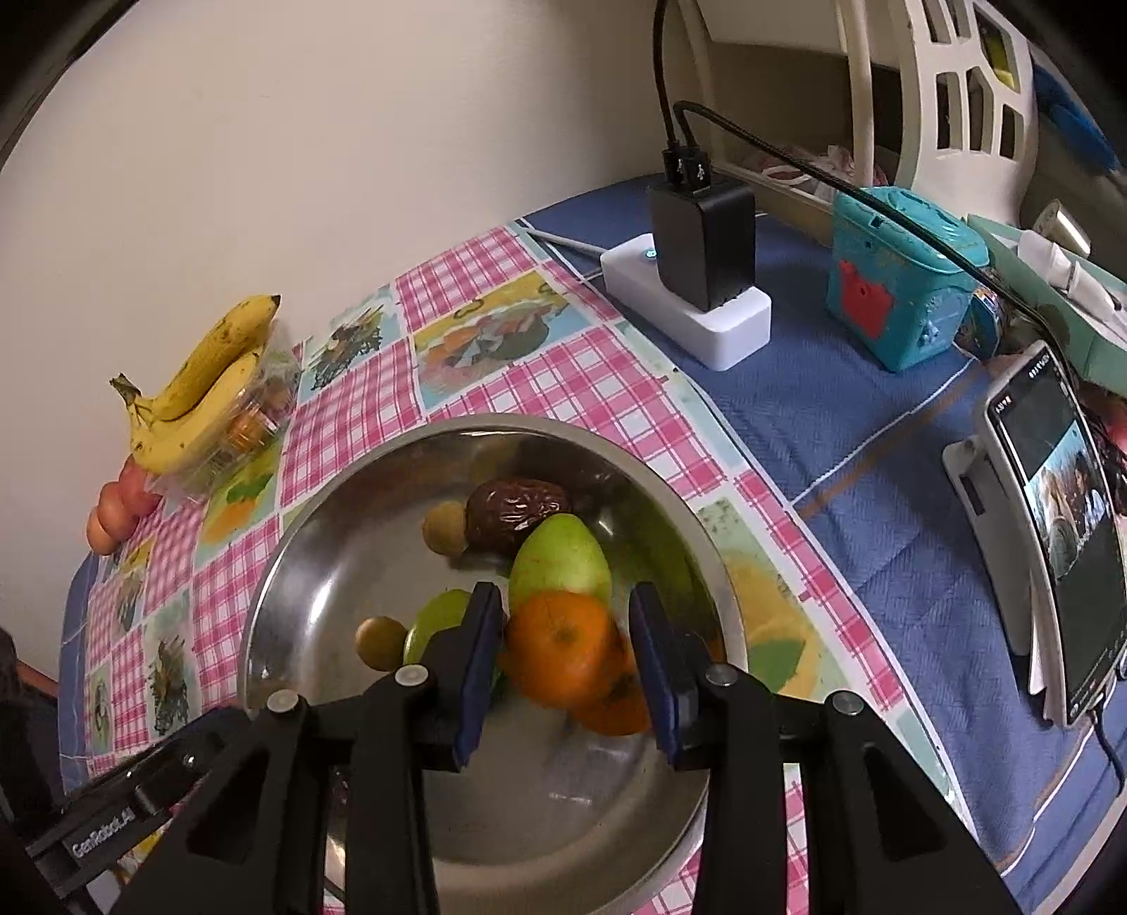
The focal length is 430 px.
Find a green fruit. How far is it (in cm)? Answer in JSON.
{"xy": [561, 557], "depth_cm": 14.9}
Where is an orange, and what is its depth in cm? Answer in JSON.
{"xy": [561, 656], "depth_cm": 10.9}
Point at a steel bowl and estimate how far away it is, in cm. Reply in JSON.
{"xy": [561, 818], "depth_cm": 13.1}
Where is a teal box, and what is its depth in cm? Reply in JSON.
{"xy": [894, 291], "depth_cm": 15.4}
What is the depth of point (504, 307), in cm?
30.5
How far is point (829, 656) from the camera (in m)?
0.13
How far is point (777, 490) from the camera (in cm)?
17.4
